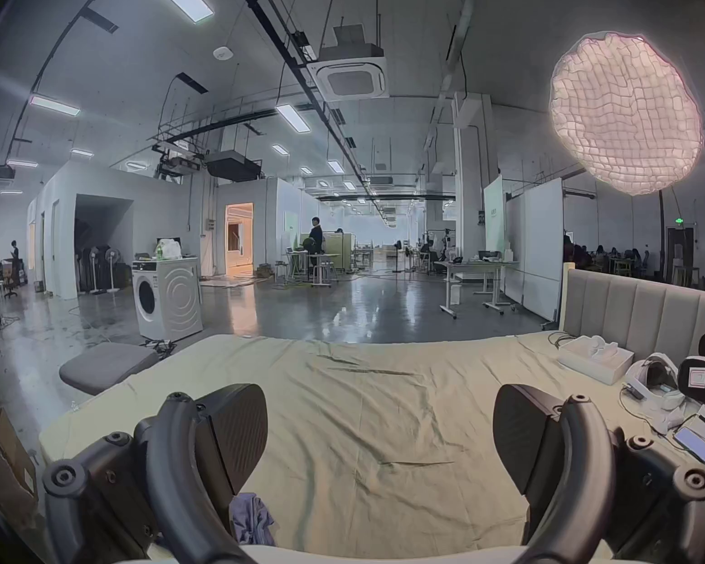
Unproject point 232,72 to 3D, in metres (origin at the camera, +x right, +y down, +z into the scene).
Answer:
(-2.807, -4.477, 4.025)

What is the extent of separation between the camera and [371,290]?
5.238m

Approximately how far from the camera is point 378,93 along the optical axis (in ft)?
10.213

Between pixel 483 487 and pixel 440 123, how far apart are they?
307.57 inches

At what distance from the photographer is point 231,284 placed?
19.951 feet

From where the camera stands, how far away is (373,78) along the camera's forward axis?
2.732 metres

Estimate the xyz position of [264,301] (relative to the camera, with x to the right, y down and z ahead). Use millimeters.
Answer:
(-1572, 357, 4454)

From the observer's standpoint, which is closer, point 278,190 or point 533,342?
point 533,342

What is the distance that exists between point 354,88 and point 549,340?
3.771 metres

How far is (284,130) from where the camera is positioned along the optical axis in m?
6.374

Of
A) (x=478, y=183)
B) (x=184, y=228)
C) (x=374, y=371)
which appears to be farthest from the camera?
(x=184, y=228)

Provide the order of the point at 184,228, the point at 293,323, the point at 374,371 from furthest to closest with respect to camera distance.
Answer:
the point at 184,228
the point at 293,323
the point at 374,371

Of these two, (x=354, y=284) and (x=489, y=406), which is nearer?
(x=489, y=406)

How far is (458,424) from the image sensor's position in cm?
57.1

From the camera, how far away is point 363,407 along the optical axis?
0.689 metres

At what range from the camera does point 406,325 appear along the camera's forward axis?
2.993 m

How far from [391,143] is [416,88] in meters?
2.329

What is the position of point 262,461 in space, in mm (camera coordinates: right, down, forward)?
(-210, 396, 466)

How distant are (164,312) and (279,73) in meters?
5.022

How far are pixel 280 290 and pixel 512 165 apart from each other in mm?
6995

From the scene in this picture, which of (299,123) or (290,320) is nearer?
(290,320)

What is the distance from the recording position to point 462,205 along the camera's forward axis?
5.691 meters

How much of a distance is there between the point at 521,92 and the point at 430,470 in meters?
7.468
